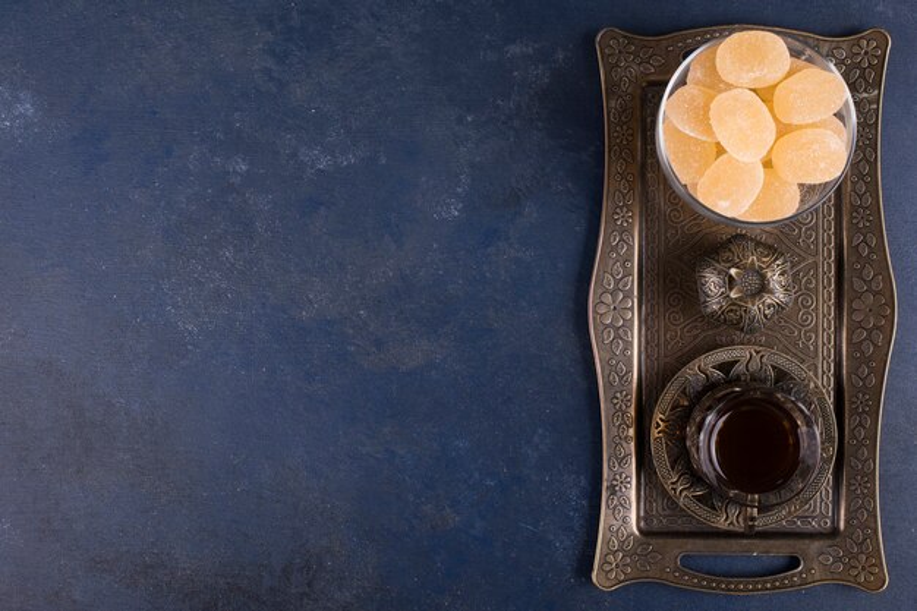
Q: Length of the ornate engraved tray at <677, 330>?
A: 13.7 inches.
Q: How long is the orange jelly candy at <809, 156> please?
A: 1.7 inches.
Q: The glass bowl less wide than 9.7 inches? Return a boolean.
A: True
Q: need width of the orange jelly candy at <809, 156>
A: 1.2 inches.
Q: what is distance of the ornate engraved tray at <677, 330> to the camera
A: 31.6 inches.
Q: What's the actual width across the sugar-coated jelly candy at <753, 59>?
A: 1.3 inches.
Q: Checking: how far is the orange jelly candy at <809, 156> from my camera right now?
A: 29.0 inches.
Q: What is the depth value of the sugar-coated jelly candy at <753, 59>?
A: 29.2 inches.
